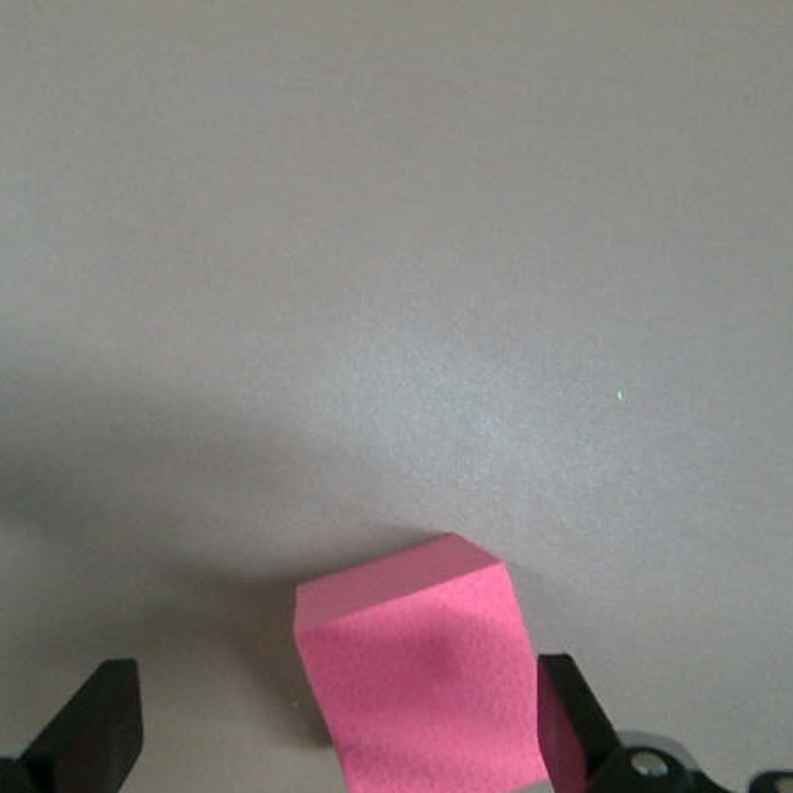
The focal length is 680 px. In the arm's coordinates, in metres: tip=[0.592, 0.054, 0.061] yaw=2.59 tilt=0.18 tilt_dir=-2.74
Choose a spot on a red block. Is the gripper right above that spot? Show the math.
Red block: pixel (425, 679)
Spot straight below the gripper: (337, 643)
Error right in the picture: about 0.024 m
Error up in the picture: about -0.012 m
Picture right, in the arm's axes = (cos(yaw), sin(yaw)) = (cos(2.59), sin(2.59)) = (-0.852, 0.524)
Picture up, in the arm's axes = (-sin(yaw), cos(yaw)) = (-0.524, -0.852)
Move = error right * picture right + error up * picture up = 0.024 * (-0.852, 0.524) + (-0.012) * (-0.524, -0.852) = (-0.014, 0.023) m
Goal = tip + move = (0.592, 0.054) + (-0.014, 0.023) = (0.578, 0.077) m
Distance to move = sqrt((-0.014)^2 + 0.023^2) = 0.027 m
Lined up (within 0.02 m)? 0.027 >= 0.02, so no
